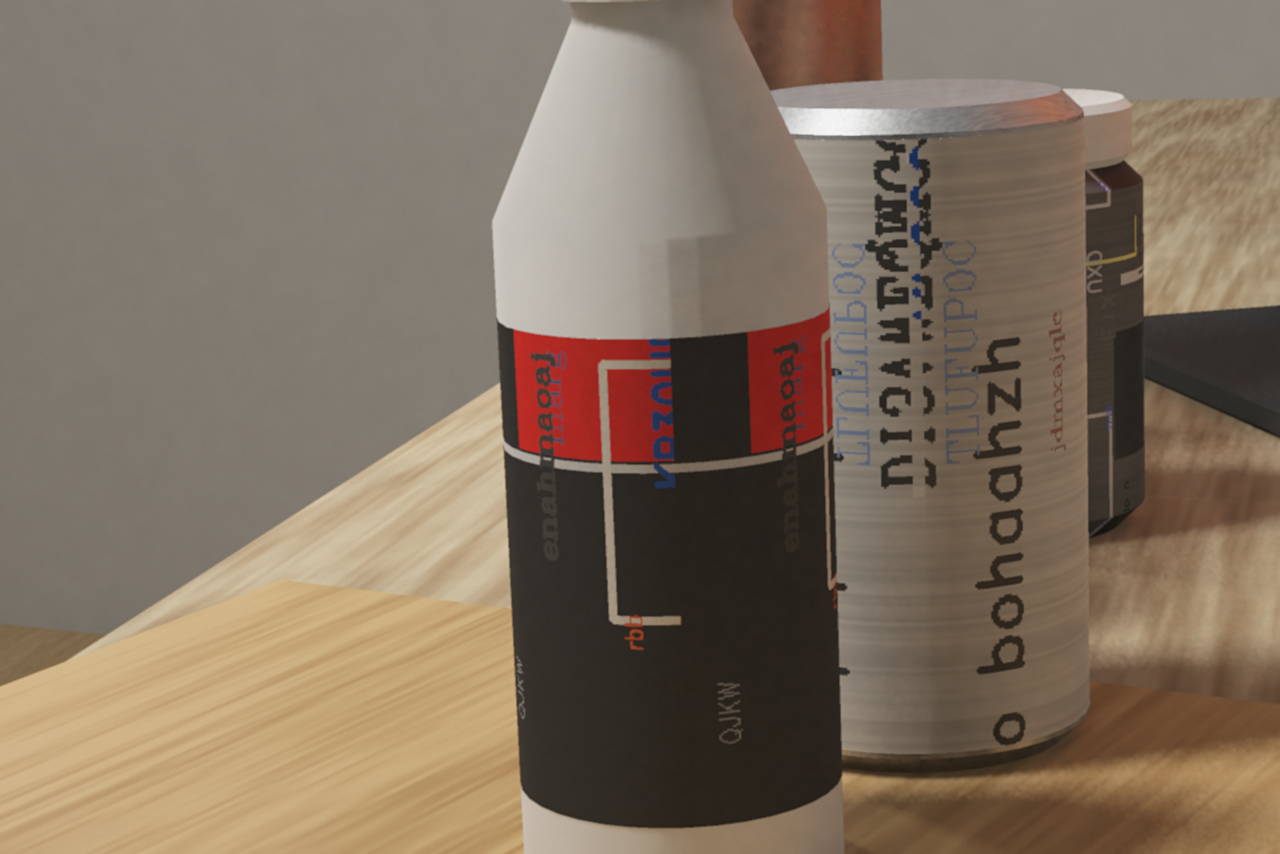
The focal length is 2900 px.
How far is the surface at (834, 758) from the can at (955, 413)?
about 7.1 centimeters
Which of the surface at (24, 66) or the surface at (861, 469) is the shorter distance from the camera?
the surface at (861, 469)
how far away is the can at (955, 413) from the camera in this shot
about 51.5 centimeters
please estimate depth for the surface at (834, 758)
about 48.0 centimeters
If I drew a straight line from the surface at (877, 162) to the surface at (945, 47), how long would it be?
about 274.5 centimeters
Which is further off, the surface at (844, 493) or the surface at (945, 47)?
the surface at (945, 47)
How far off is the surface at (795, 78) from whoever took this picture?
about 76.8 centimeters
